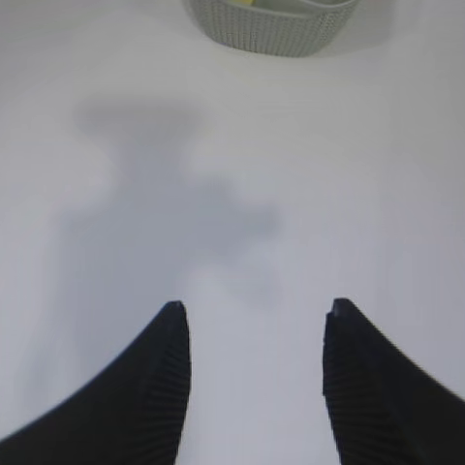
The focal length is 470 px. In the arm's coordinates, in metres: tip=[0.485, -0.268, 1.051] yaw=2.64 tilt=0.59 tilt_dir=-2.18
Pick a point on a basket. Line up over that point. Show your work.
Basket: pixel (282, 28)
Spot straight below the gripper: (226, 298)
Gap right in the image ≈ 0.044 m
Gap up in the image ≈ 0.217 m
Image right, in the arm's axes = (cos(yaw), sin(yaw)) = (cos(2.64), sin(2.64)) = (-0.877, 0.481)
Image up, in the arm's axes = (-sin(yaw), cos(yaw)) = (-0.481, -0.877)
Move = gap right × image right + gap up × image up = 0.044 × (-0.877, 0.481) + 0.217 × (-0.481, -0.877) = (-0.143, -0.169) m
New position = tip + move = (0.485, -0.268) + (-0.143, -0.169) = (0.342, -0.437) m
Length of the move = √((-0.143)² + (-0.169)²) = 0.221 m
Already lined up (within 0.02 m)? 0.221 ≥ 0.02, so no
